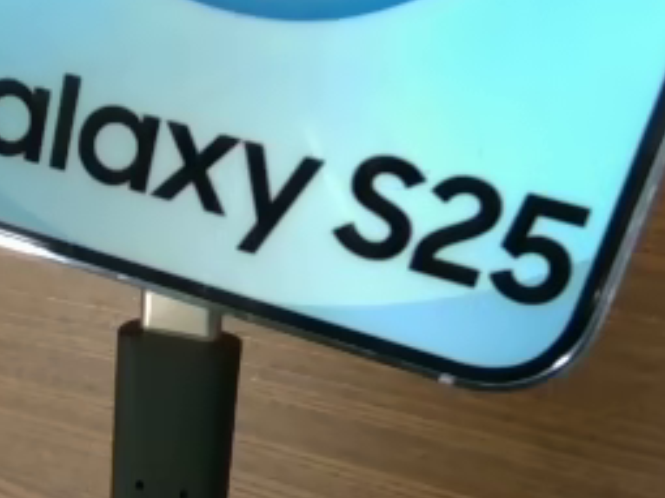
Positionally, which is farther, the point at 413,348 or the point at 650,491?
the point at 650,491

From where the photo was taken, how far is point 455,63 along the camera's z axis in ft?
0.234

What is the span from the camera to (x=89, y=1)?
7.2 cm

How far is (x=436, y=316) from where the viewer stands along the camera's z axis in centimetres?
7.4

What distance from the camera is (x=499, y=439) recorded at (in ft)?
0.885

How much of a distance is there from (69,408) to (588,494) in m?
0.181

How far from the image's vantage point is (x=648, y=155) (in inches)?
2.81

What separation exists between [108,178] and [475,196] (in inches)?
1.24

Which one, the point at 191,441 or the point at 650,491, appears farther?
the point at 650,491

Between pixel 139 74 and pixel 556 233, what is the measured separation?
37 millimetres

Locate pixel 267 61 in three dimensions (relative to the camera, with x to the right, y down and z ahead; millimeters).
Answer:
(-6, -16, 72)

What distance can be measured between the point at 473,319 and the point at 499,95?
18 mm

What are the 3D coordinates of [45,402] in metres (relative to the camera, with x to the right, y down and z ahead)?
(-0.111, 0.060, 0.315)

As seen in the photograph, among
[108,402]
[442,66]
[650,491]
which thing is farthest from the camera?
[108,402]

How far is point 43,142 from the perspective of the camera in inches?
2.92

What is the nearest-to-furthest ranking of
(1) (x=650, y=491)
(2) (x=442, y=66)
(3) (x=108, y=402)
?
1. (2) (x=442, y=66)
2. (1) (x=650, y=491)
3. (3) (x=108, y=402)

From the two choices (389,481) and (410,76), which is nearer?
(410,76)

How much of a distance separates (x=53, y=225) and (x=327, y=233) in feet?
0.083

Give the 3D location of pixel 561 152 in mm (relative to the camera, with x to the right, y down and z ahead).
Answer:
(17, -7, 71)

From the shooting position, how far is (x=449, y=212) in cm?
7.3

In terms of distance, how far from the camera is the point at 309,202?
0.241ft

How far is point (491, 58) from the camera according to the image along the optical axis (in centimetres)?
7.1

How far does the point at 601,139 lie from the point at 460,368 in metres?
0.021
